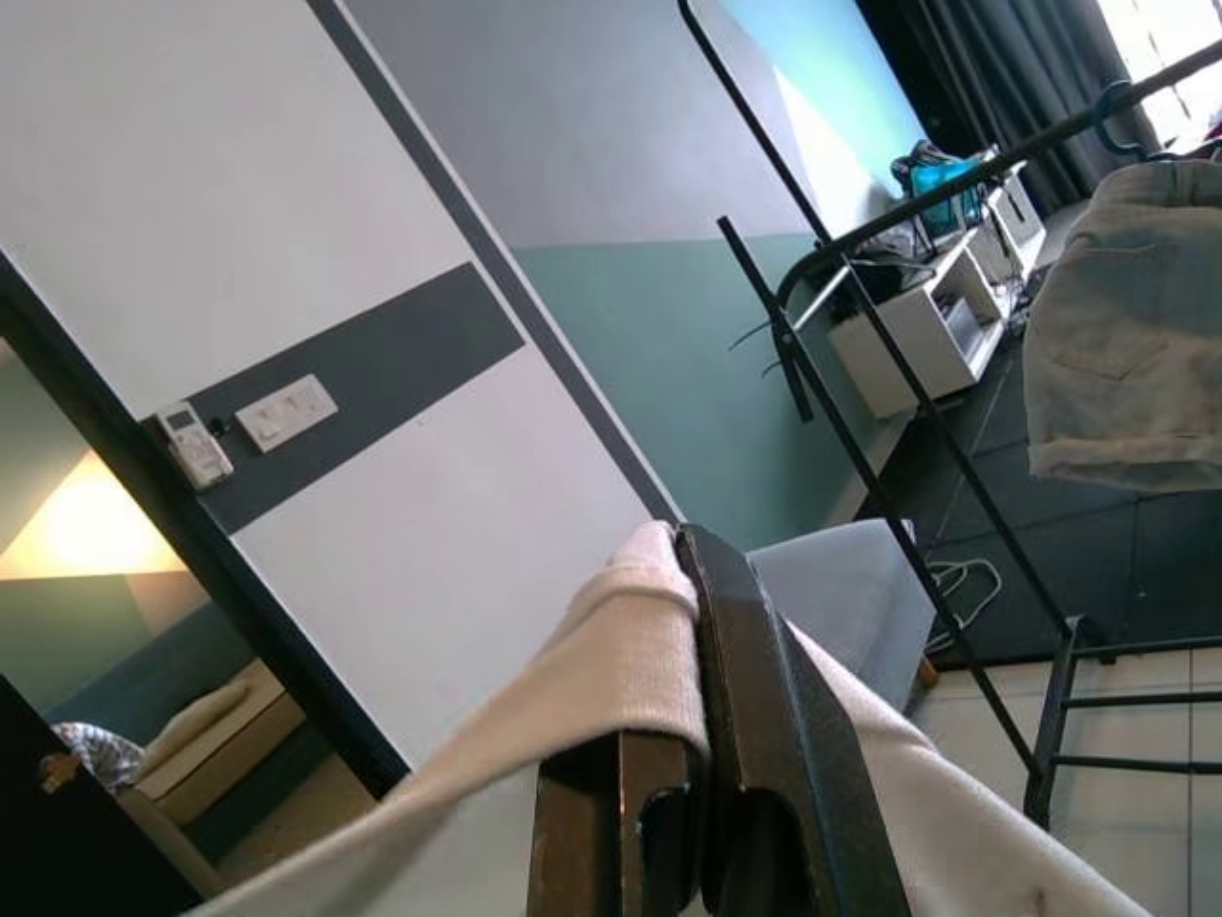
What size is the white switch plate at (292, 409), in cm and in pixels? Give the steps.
Real size ≈ 13.9 cm
Edge pixels: (249, 433), (326, 391)
Size in pixels = √((326 - 249)² + (433 - 391)²) = 88 px
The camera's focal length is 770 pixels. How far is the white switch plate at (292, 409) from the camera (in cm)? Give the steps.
Depth = focal length · real size / size in pixels = 770 · 13.9 / 88 = 121.6 cm
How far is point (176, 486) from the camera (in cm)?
110.3
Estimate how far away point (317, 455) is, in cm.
123.5
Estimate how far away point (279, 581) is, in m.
1.154
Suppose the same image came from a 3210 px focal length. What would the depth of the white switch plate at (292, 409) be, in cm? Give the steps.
Depth = focal length · real size / size in pixels = 3210 · 13.9 / 88 = 507.0 cm
